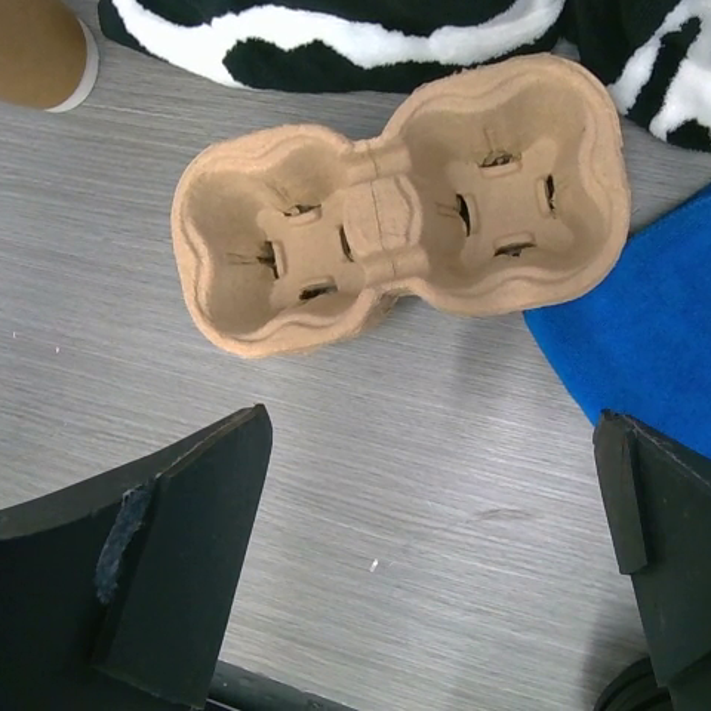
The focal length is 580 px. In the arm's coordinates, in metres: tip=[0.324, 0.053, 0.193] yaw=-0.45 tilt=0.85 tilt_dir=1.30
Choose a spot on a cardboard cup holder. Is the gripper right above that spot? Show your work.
Cardboard cup holder: pixel (486, 203)
Spot straight below the gripper: (499, 374)
Error right in the picture ≈ -0.006 m
Error up in the picture ≈ 0.088 m
Picture right, in the arm's axes = (cos(yaw), sin(yaw)) = (cos(-0.45), sin(-0.45)) = (0.900, -0.435)
Picture up, in the arm's axes = (-sin(yaw), cos(yaw)) = (0.435, 0.900)
Move = error right × picture right + error up × picture up = -0.006 × (0.900, -0.435) + 0.088 × (0.435, 0.900) = (0.033, 0.082) m
Target = tip + move = (0.324, 0.053) + (0.033, 0.082) = (0.357, 0.135) m
Distance to move = √(0.033² + 0.082²) = 0.088 m
Lined up (within 0.02 m)? 0.088 ≥ 0.02, so no
